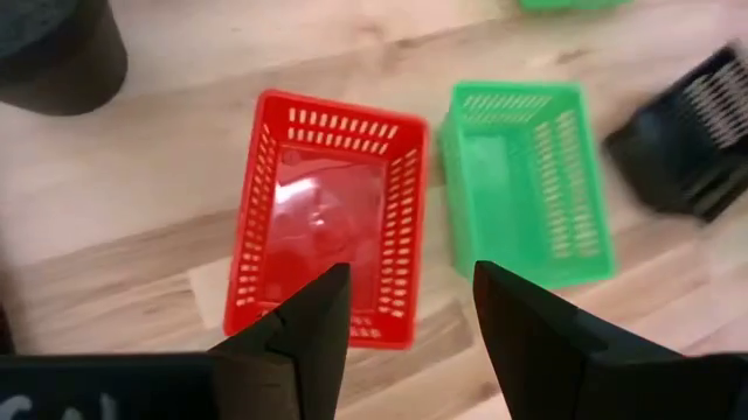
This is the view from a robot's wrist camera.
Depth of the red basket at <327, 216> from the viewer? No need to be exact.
29 cm.
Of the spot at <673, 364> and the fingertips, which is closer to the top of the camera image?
The fingertips.
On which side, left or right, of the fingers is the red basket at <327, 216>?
Left.
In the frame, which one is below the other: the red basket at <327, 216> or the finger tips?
The finger tips.
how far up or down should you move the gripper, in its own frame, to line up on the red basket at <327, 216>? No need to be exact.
Down: 5 cm.
